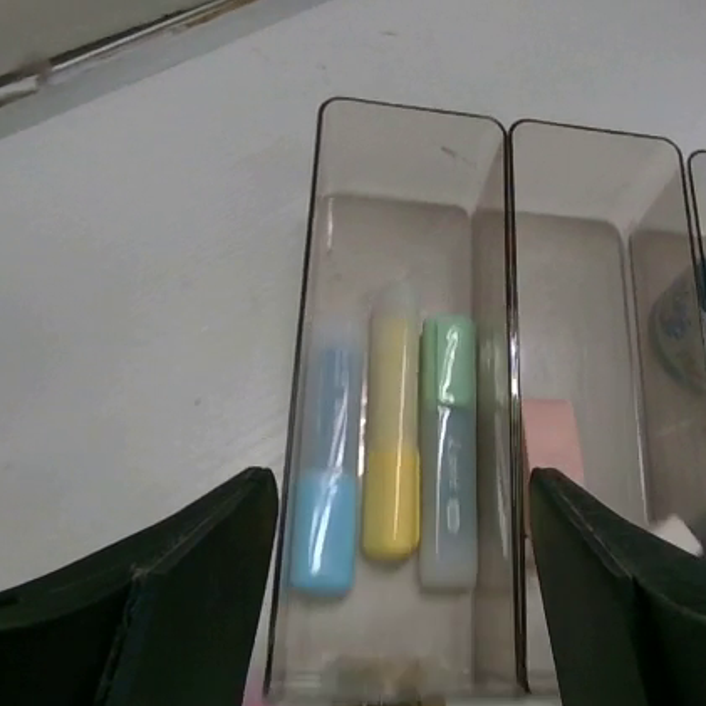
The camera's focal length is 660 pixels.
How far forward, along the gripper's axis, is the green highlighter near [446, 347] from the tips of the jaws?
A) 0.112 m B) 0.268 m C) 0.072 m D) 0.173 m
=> A)
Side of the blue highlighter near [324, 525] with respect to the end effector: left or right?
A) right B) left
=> B)
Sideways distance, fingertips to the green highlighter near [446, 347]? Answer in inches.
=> 0.6 in to the right
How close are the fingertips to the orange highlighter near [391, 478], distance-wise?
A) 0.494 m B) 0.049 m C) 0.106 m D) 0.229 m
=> C)
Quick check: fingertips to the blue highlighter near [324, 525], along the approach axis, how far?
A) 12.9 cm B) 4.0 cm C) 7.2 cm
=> B)
